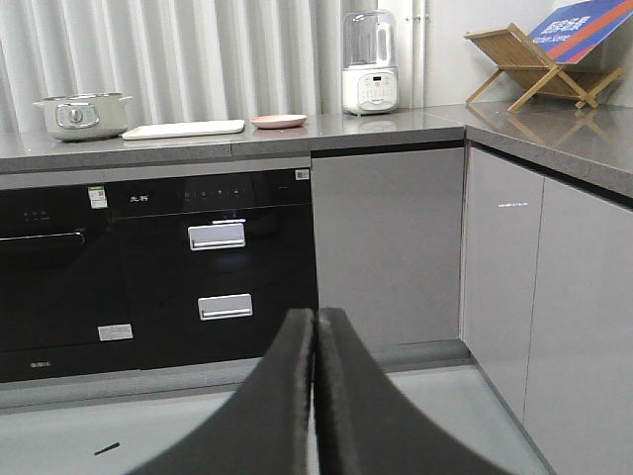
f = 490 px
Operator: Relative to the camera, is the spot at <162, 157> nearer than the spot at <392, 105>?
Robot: yep
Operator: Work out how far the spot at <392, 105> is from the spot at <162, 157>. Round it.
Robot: 0.9 m
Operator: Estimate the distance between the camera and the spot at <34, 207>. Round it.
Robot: 1.4 m
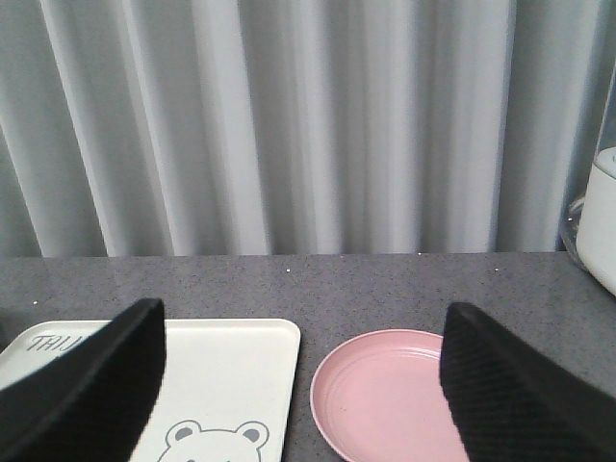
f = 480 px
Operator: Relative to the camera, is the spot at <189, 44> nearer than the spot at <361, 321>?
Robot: nope
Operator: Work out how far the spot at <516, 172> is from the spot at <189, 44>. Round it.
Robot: 0.6 m
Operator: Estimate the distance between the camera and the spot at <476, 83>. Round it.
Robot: 0.7 m
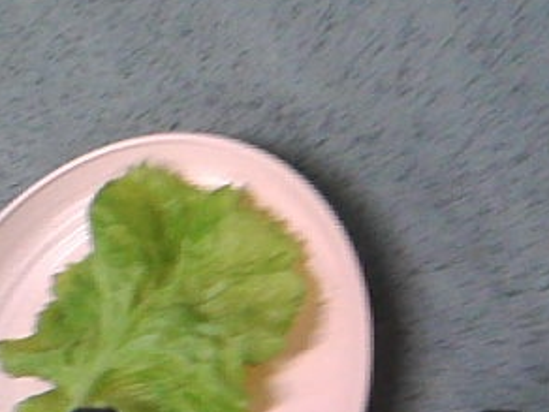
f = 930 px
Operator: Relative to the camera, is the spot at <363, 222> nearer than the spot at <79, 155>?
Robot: yep
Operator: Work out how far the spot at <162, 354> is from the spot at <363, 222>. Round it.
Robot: 0.1 m
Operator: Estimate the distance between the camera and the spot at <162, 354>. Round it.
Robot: 0.3 m
